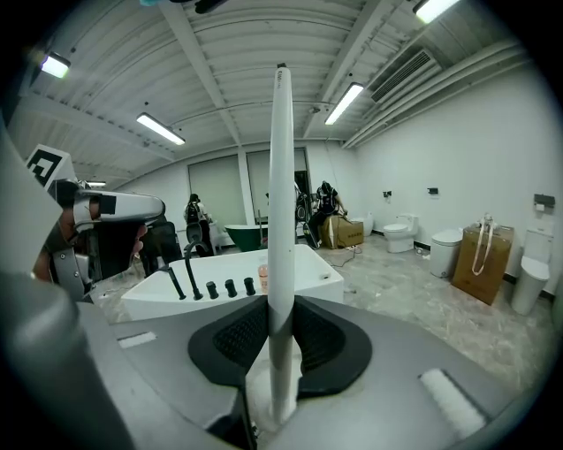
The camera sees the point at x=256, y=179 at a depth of 3.51 metres.
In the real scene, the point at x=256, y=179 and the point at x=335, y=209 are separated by 2.20 metres, point to point.
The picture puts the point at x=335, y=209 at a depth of 2.57 metres.
